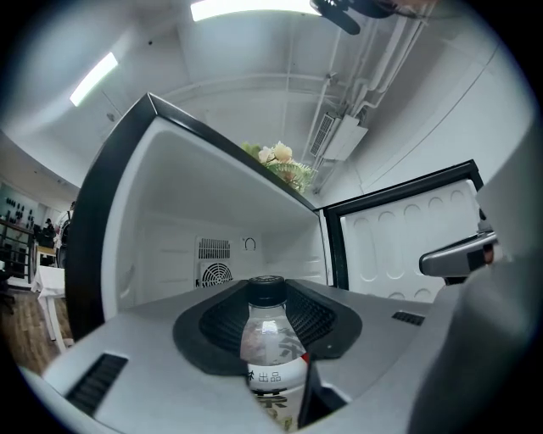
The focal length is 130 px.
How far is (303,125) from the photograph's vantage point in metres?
2.298

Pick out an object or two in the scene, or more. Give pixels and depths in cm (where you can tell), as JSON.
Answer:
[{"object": "bottle", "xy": [270, 351]}, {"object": "fan grille", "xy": [215, 274], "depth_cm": 27.2}]

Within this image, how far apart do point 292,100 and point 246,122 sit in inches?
37.94

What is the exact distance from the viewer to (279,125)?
7.491ft

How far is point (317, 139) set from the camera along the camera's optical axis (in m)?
2.072

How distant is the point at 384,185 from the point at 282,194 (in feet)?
8.201

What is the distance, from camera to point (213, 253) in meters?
0.291

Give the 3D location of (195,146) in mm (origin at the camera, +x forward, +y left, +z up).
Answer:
(93, 65, 61)

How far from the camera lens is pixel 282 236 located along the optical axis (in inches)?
15.59

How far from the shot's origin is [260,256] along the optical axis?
0.420 metres

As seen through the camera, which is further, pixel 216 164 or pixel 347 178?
pixel 347 178

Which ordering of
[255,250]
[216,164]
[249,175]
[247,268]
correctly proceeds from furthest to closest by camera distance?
1. [255,250]
2. [247,268]
3. [249,175]
4. [216,164]

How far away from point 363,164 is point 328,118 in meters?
1.252

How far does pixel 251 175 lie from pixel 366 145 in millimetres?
3016

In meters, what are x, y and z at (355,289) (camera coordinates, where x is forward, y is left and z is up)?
(0.241, -0.197, -0.169)

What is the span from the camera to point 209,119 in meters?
1.974

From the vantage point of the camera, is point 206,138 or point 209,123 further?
point 209,123

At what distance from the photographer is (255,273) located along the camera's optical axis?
382 millimetres
